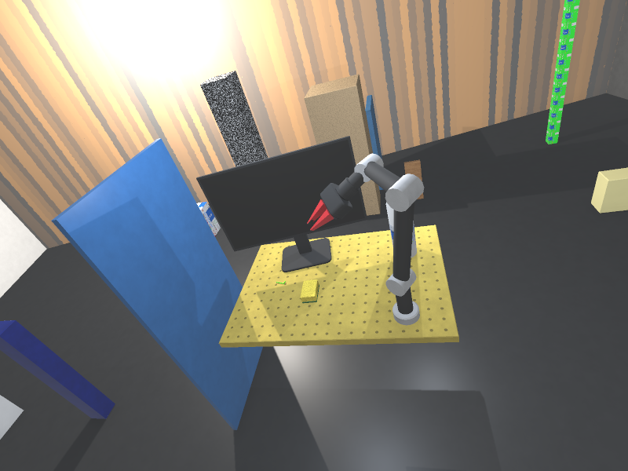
1. Say the depth of the monitor at [283, 200]. Answer in m. Reply in plain English.
1.32 m.
2. In the actual world, the monitor at [283, 200] is how far from the sponge at [309, 291]? Answer in m. Reply in plain English.
Looks like 0.36 m.
3. Estimate the camera's range to the sponge at [309, 291]. Answer in m. Reply in plain English.
About 1.26 m.
4. Which one is less deep in the scene, the spot at [289, 246] or the spot at [210, 175]? Reply in plain English.
That's the spot at [210, 175].
5. Distance to the spot at [255, 154] exceeds distance to the spot at [272, 276] by how much? Answer in m. Reply in plain English.
by 1.19 m
6. If I drew a straight line from the spot at [611, 361] to the spot at [289, 246], how long would it be? Answer in m. Reply in plain English.
~1.49 m
7. Length of the straight line joining the spot at [112, 355] and the spot at [272, 276]? Answer in m. Reply in plain English.
roughly 1.62 m
